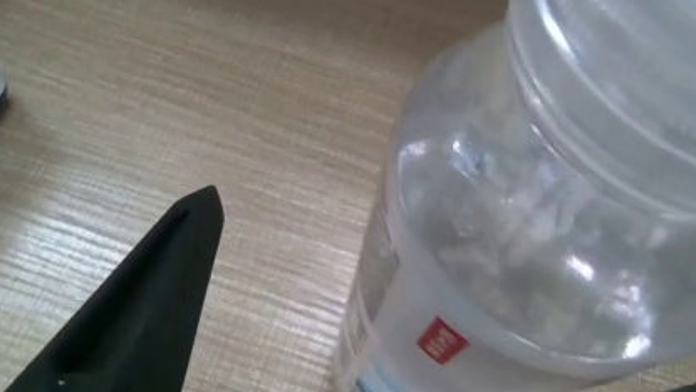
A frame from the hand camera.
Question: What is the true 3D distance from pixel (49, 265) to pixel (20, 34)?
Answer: That's roughly 12.4 cm.

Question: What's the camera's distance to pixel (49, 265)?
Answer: 22.5 cm.

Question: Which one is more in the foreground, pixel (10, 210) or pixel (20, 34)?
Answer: Looks like pixel (10, 210).

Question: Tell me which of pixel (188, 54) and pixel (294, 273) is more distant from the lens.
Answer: Pixel (188, 54) is further.

